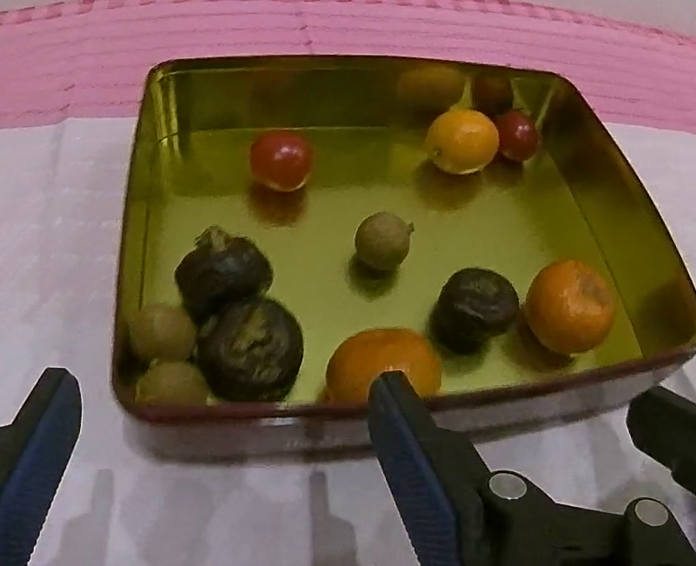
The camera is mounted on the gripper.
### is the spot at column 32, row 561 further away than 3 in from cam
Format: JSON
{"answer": true}

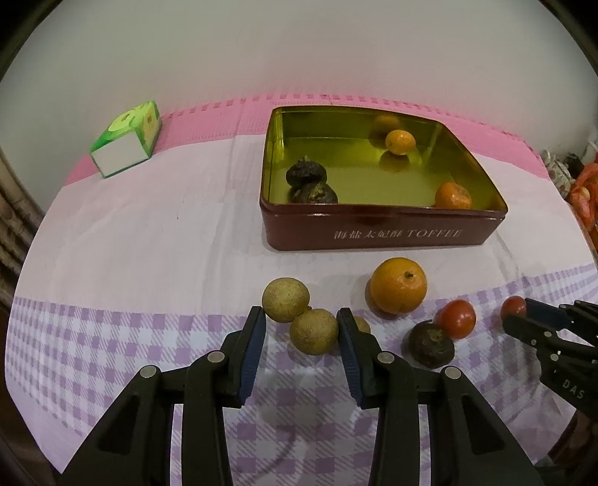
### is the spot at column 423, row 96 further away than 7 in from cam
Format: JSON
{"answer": true}

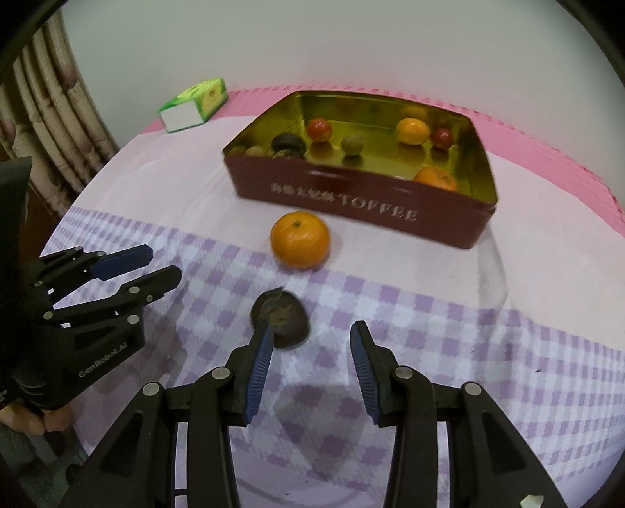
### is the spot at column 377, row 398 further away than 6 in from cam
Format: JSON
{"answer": false}

